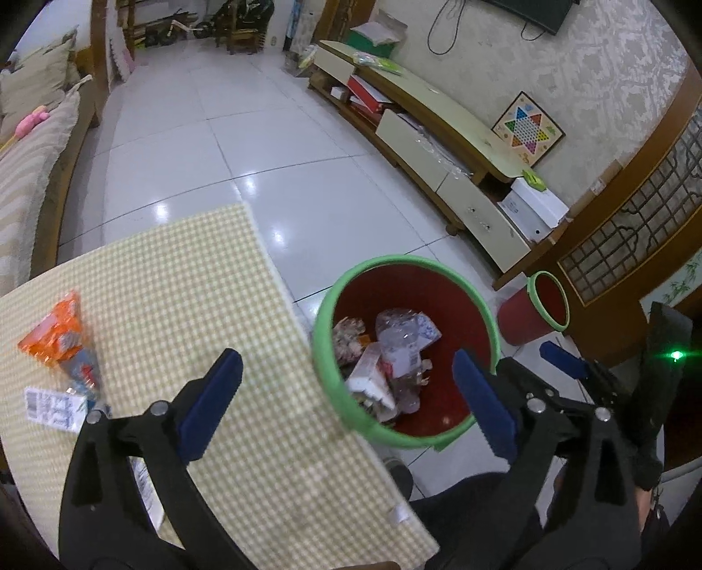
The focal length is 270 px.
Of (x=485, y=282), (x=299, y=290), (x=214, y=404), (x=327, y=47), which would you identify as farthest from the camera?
(x=327, y=47)

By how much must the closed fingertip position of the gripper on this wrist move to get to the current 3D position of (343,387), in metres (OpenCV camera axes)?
(-0.006, 0.066, 0.095)

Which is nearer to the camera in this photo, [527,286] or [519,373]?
[519,373]

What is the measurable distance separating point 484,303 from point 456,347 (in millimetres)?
94

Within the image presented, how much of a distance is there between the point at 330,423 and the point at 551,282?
102.4 cm

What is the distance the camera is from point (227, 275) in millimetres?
286

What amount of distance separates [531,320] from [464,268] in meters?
0.36

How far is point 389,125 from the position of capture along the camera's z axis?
3.836 ft

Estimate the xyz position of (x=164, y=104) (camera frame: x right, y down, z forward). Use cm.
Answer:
(-116.8, -107.5, 112.9)

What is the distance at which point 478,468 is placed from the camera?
0.64m

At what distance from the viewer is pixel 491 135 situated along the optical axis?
1.02 m

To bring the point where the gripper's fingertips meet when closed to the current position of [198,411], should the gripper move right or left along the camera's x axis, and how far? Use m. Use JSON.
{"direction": "left", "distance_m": 0.049}

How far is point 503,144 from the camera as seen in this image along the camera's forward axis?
3.339ft

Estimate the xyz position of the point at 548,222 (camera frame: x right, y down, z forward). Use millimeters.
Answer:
(752, -200, 803)

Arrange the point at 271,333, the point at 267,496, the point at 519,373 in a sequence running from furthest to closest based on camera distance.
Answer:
the point at 271,333, the point at 267,496, the point at 519,373

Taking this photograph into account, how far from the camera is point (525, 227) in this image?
0.90 meters

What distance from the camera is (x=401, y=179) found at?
1.25 metres

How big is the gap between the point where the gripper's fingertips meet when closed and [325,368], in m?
0.12

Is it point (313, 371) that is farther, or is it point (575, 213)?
point (575, 213)

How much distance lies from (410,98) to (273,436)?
4.224ft

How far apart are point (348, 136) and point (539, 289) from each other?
121.3 centimetres

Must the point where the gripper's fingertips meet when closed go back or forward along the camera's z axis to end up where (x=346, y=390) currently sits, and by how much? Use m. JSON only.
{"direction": "forward", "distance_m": 0.095}

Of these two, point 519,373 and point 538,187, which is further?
point 538,187

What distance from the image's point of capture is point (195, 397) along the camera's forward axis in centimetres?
7.3

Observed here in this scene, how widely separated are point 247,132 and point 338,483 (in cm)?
139.2

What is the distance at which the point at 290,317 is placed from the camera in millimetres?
283

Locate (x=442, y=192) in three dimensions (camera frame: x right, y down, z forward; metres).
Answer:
(0.406, -0.363, 1.104)
